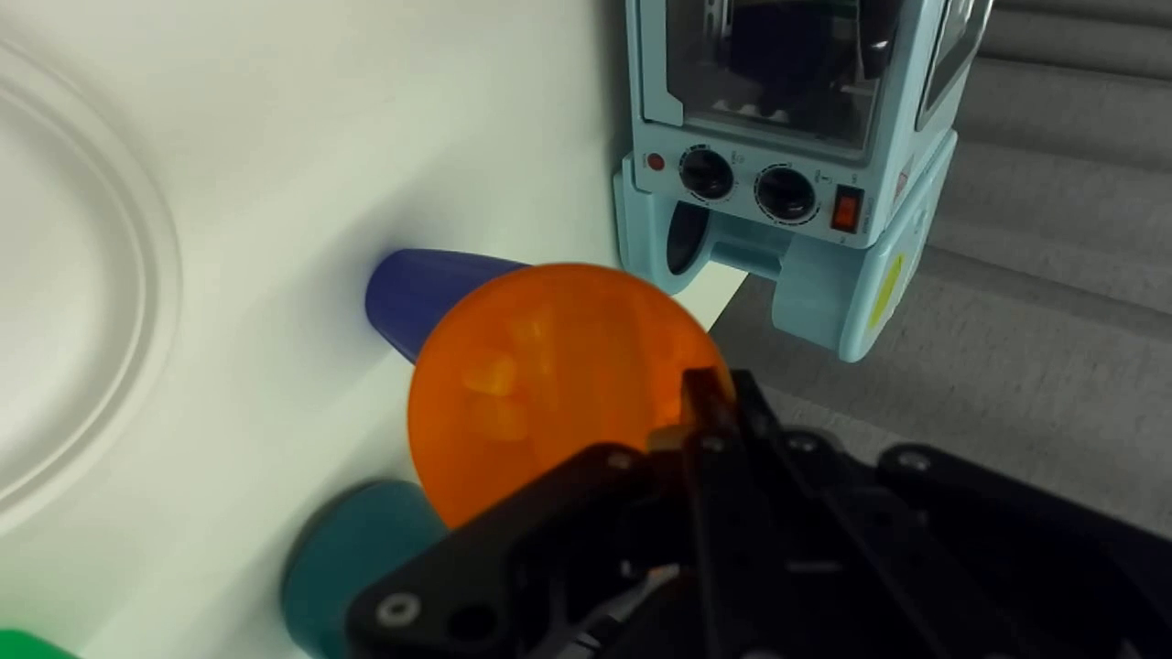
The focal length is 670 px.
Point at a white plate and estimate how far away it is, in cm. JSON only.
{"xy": [65, 284], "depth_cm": 23.6}
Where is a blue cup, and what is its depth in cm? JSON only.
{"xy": [417, 293], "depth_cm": 33.1}
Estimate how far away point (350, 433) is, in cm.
38.4
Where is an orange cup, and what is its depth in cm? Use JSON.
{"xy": [568, 394], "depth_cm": 17.6}
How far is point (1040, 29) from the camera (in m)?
1.48
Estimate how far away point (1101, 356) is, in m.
1.03
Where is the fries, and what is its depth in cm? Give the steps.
Position in the image: (493, 380)
Opposite edges: (407, 431), (691, 315)
Apparent size = √((691 − 407)² + (431 − 315)²) = 307 px
Real size ≈ 8.1 cm
Depth = focal length × real size ÷ apparent size = 670 × 8.1 ÷ 307 = 17.7 cm
